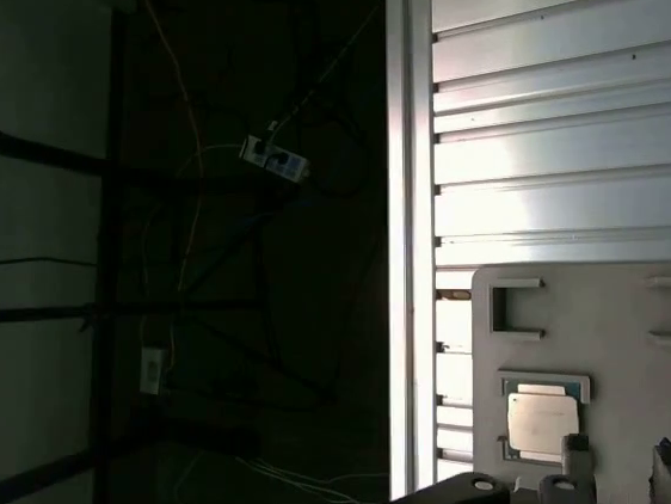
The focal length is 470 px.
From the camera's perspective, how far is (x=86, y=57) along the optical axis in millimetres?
1645

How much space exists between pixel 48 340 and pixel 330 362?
3.070ft

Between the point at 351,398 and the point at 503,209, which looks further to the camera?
the point at 351,398

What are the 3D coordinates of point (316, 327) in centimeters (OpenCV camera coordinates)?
(-5.4, 22.3, 137.8)

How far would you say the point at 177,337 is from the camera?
1.537 metres

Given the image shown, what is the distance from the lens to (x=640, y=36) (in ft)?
1.003

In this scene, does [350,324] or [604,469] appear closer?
[604,469]

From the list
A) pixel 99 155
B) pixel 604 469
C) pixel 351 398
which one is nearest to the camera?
pixel 604 469

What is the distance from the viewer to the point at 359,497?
4.238 feet

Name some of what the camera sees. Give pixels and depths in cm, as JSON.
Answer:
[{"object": "cpu", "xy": [542, 423], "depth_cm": 30.1}]

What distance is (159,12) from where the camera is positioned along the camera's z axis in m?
1.666

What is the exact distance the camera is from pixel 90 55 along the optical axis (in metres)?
1.659

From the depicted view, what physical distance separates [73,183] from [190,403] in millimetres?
834

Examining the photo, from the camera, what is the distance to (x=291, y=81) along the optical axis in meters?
1.468

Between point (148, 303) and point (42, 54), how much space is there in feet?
2.790

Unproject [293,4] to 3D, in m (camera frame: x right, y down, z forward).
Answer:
(-0.130, -0.764, 1.487)

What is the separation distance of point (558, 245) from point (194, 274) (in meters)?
1.369

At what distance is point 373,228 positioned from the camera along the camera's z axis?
4.409 feet
